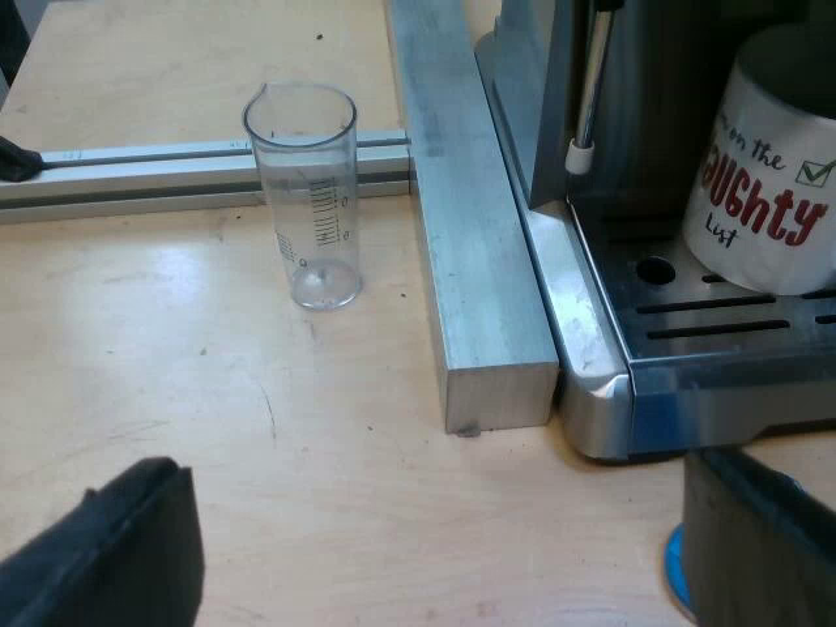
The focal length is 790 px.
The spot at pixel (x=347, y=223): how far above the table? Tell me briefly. It's 5.6 centimeters up.
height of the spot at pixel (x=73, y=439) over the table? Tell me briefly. It's 0.0 centimeters up.
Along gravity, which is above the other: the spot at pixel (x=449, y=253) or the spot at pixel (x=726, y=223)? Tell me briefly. The spot at pixel (x=726, y=223) is higher.
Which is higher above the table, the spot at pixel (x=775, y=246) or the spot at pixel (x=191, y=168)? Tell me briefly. It's the spot at pixel (x=775, y=246).
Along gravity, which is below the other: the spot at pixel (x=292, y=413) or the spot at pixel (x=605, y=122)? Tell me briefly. It's the spot at pixel (x=292, y=413).
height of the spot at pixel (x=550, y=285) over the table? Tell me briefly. It's 5.1 centimeters up.
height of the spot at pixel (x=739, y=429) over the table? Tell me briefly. Its height is 2.2 centimeters.
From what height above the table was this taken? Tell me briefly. It's 32.2 centimeters up.
